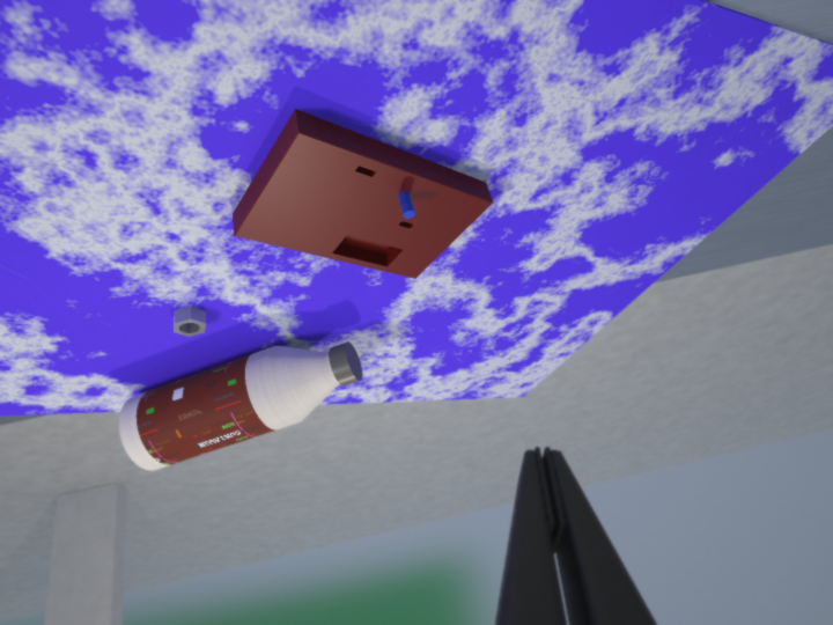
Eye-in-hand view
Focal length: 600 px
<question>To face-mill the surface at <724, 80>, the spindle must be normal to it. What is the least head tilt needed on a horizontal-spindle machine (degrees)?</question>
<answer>90</answer>
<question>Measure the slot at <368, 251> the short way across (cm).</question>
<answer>2</answer>
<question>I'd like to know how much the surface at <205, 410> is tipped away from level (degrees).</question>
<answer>64</answer>
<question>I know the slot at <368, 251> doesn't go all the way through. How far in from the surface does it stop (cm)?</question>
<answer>1</answer>
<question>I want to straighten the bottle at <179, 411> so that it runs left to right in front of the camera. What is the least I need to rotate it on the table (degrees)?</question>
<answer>18</answer>
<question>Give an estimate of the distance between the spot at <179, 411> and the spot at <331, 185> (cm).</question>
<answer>23</answer>
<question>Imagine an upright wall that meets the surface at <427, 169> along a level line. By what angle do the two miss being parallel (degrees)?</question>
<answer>0</answer>
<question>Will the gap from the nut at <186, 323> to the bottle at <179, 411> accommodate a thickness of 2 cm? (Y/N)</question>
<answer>Y</answer>
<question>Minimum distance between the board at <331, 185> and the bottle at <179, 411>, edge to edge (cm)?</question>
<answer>8</answer>
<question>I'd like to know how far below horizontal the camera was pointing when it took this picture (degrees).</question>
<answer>30</answer>
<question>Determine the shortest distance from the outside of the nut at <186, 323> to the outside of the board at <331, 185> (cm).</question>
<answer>9</answer>
